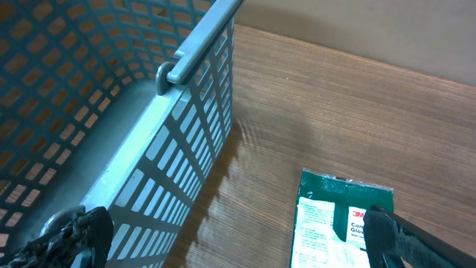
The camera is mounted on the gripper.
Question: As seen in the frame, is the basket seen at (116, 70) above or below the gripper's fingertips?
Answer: above

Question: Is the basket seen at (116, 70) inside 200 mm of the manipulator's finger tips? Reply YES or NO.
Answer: NO

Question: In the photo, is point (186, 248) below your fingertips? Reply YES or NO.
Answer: YES

